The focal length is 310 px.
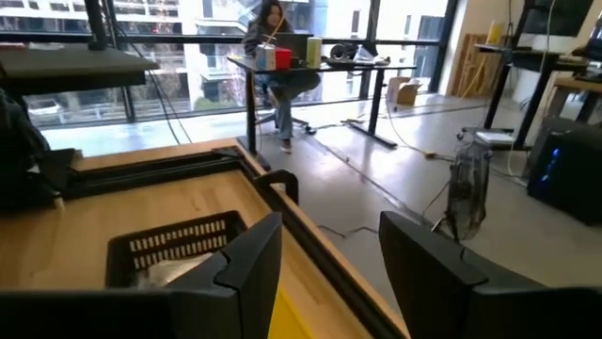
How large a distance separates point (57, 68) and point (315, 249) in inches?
32.78

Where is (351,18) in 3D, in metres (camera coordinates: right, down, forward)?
(0.565, -1.926, 3.883)

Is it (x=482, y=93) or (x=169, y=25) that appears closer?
(x=169, y=25)

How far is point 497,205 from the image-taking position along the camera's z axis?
85.48 inches

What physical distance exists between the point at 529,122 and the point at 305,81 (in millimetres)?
2101

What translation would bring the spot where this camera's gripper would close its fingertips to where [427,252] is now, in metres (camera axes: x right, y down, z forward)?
(0.018, 0.002, -0.036)

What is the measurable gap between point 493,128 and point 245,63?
271.4 cm

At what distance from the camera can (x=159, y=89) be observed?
324.5 centimetres

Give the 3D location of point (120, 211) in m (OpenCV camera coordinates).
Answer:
(-0.304, 0.069, 0.494)

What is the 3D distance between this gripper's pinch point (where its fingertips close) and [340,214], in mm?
1930

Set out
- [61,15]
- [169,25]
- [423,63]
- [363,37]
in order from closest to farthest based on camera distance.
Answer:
[61,15] → [169,25] → [363,37] → [423,63]

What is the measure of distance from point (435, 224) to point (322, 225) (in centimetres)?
70.9

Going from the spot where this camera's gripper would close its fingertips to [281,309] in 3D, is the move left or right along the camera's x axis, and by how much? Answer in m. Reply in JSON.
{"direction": "left", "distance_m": 0.035}

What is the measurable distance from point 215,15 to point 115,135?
5.228 ft

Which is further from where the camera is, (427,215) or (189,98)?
(189,98)

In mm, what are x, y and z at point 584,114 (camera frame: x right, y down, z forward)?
(2440, -480, 2653)

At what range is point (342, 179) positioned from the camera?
2.439m

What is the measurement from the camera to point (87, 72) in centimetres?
81.7

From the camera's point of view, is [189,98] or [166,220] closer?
[166,220]

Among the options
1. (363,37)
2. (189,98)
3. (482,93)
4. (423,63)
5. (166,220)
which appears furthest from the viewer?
(482,93)

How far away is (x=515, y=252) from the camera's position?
1.723 meters

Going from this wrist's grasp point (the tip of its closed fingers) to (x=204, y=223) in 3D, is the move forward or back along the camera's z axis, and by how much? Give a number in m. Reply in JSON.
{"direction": "forward", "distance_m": 0.294}

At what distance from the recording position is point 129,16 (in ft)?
9.403

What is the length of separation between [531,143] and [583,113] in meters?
0.442

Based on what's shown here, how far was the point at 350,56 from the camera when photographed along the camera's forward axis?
278.7 cm

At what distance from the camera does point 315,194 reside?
2.215 metres

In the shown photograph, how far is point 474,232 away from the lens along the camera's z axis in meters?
1.777
